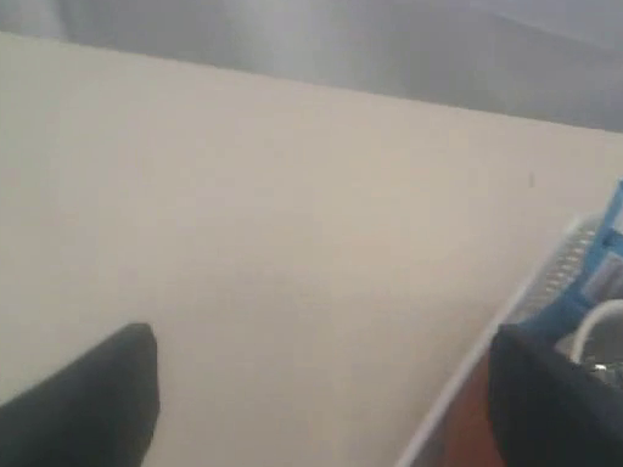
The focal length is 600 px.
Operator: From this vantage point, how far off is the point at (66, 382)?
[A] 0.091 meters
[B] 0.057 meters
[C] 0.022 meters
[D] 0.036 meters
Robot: [A] 0.091 meters
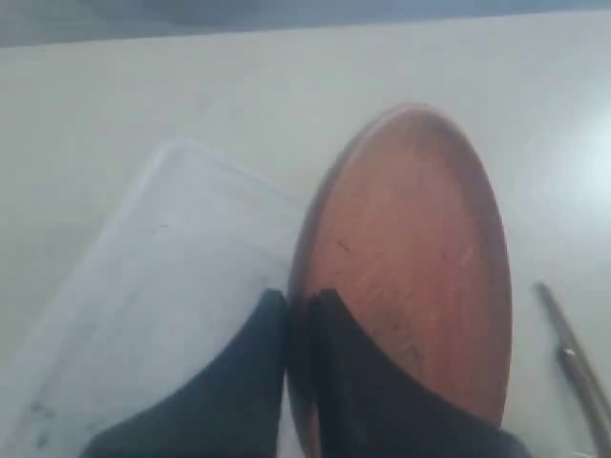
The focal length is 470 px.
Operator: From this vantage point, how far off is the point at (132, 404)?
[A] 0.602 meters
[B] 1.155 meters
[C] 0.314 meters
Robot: [C] 0.314 meters
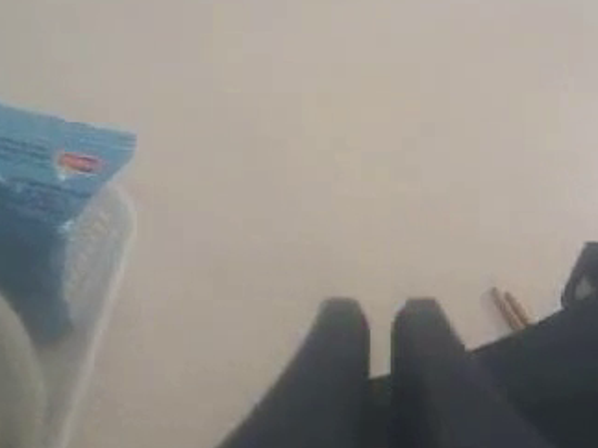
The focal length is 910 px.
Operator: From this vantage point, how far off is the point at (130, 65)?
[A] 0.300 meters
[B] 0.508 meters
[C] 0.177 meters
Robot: [B] 0.508 meters
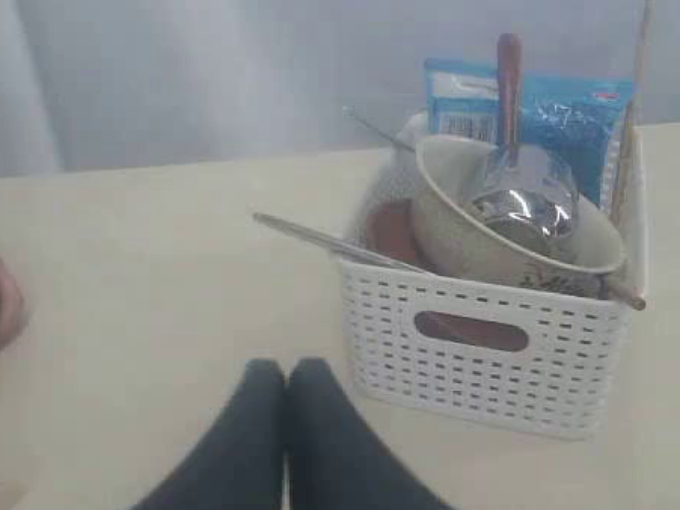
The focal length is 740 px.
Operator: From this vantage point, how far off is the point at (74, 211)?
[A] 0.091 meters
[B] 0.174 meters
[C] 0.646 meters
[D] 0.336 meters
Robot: [C] 0.646 meters
